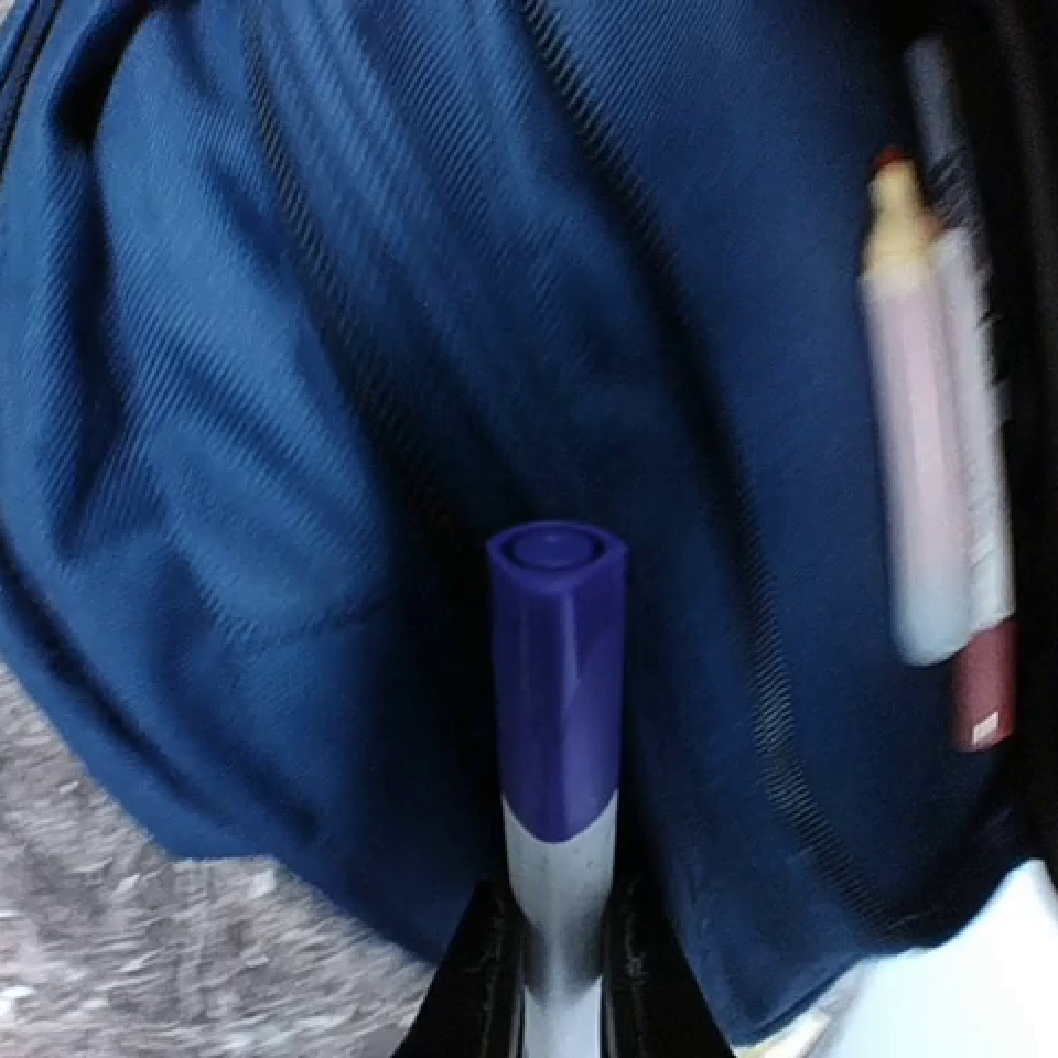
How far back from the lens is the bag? about 8.6 cm
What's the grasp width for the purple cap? about 1.3 cm
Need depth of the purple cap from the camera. about 6.9 cm
